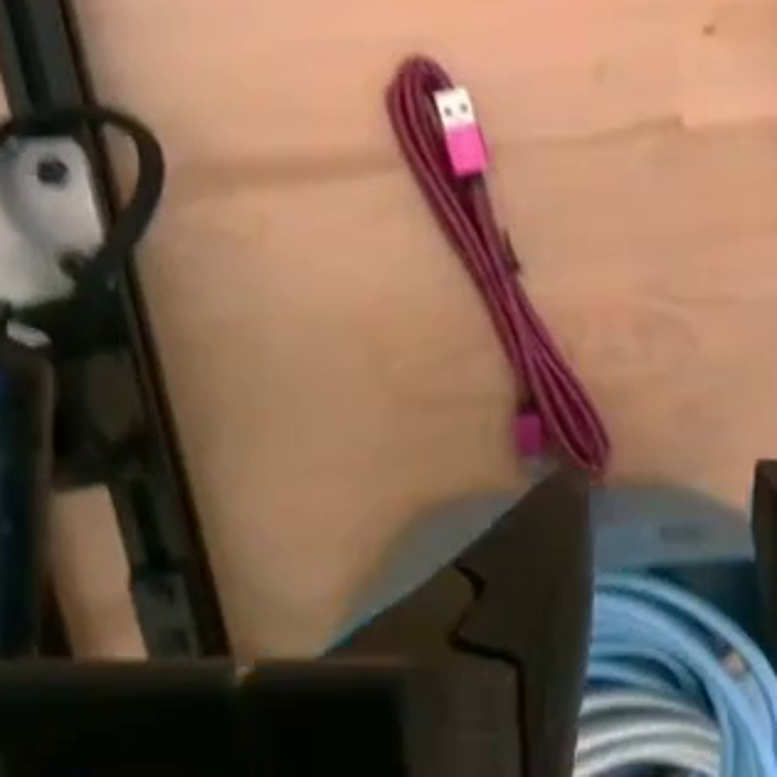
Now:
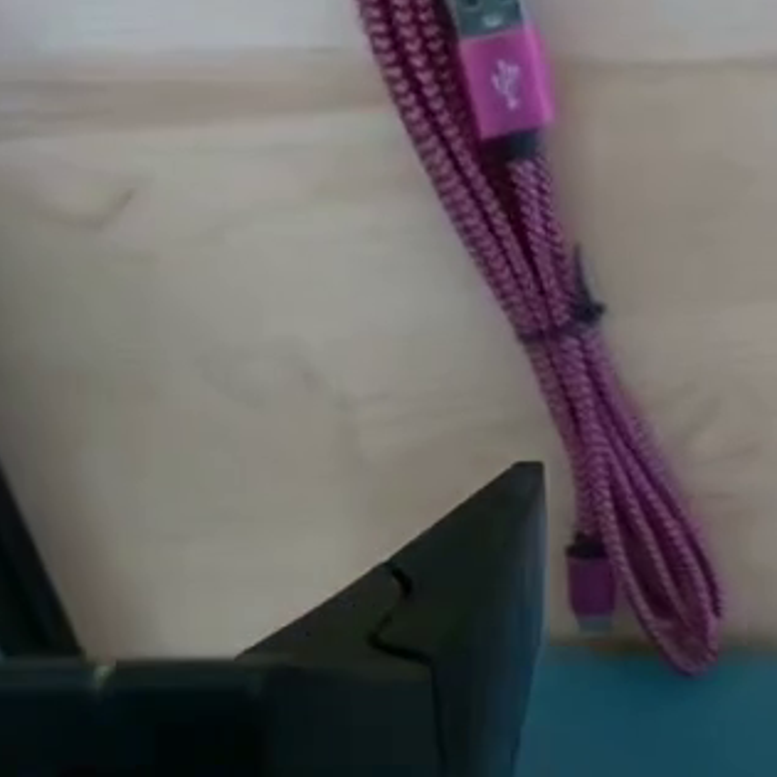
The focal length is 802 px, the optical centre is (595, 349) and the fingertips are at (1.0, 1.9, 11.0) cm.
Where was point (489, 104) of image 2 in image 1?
[460, 161]
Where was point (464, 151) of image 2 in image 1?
[447, 187]
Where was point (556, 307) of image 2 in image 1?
[499, 268]
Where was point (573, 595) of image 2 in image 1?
[517, 442]
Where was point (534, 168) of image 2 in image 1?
[481, 193]
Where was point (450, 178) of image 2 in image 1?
[440, 203]
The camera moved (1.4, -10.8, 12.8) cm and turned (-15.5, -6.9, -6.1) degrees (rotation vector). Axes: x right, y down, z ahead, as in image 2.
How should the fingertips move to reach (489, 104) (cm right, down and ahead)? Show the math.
Same point in image 1: (460, 161)
Lens distortion: small
Corrected for the turn = (460, 161) rotated by (15.5, 6.9, 6.1) degrees = (584, -96)
Parallax in y = -96 - 104 = -200 px
Pixels from centre = -96 - 349 = -445 px
Depth = (focal length · move down - pixels from centre · move ahead) / parallax = (802 · (-10.8) - (-445) · 12.8) / (-200) = (-8661.6 - (-5696)) / (-200) = -2965.6 / (-200) = 14.8 cm
Right of the camera = (x - centre x) · depth / focal length = (489 - 595) · 14.8 / 802 = -2.0 cm
Down from the camera = (y - centre y) · depth / focal length = (104 - 349) · 14.8 / 802 = -4.5 cm
Offset = (right, down, depth) - fingertips = (-2.0, -4.5, 14.8) - (1.0, 1.9, 11.0) = (-3.0, -6.4, 3.8) cm
Between the fingers? no
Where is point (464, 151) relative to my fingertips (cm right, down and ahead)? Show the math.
Same point in image 1: (447, 187)
Lens distortion: small
Corrected for the turn = (447, 187) rotated by (15.5, 6.9, 6.1) degrees = (568, -65)
Parallax in y = -65 - 151 = -216 px
Pixels from centre = -65 - 349 = -414 px
Depth = (focal length · move down - pixels from centre · move ahead) / parallax = (802 · (-10.8) - (-414) · 12.8) / (-216) = (-8661.6 - (-5299.2)) / (-216) = -3362.4 / (-216) = 15.6 cm
Right of the camera = (x - centre x) · depth / focal length = (464 - 595) · 15.6 / 802 = -2.5 cm
Down from the camera = (y - centre y) · depth / focal length = (151 - 349) · 15.6 / 802 = -3.9 cm
Offset = (right, down, depth) - fingertips = (-2.5, -3.9, 15.6) - (1.0, 1.9, 11.0) = (-3.5, -5.8, 4.6) cm
Between the fingers? no
